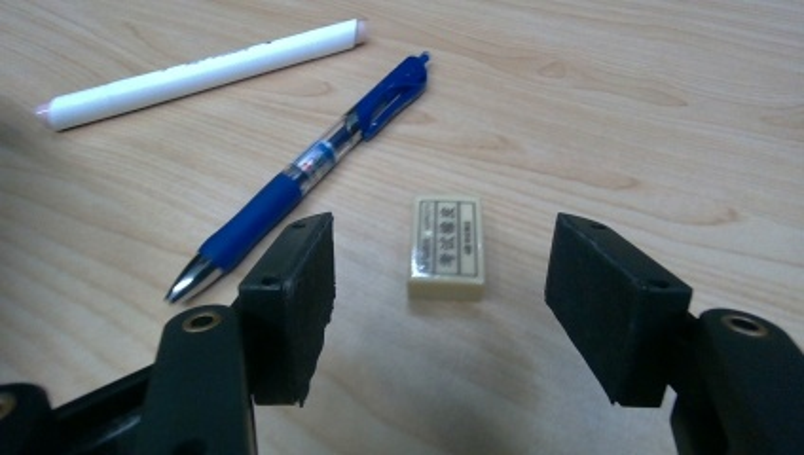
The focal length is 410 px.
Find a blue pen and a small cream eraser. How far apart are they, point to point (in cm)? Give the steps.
Blue pen: pixel (397, 90), depth: about 17.4 cm
Small cream eraser: pixel (448, 270), depth: about 11.9 cm
Gap in the image plane: about 7.2 cm
Depth gap = 17.4 - 11.9 = 5.5 cm
Distance = sqrt(gap in the image plane^2 + depth gap^2) = sqrt(7.2^2 + 5.5^2) = 9.1 cm
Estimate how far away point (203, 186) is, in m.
0.16
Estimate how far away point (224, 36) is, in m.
0.22
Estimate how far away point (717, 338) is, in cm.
6.1
